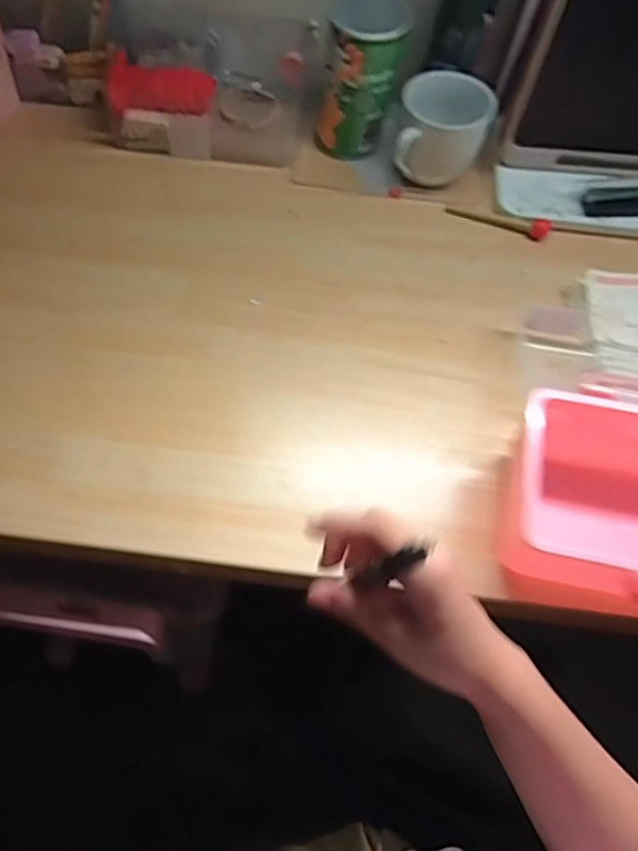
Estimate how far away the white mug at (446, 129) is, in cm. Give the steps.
Opposite edges: (443, 70), (443, 187)
Actual size ≈ 10.6 cm
Apparent size = 187 - 70 = 117 px
Focal length ≈ 580 px
Distance from the camera = focal length * actual size / apparent size = 580 * 10.6 / 117 = 52.5 cm
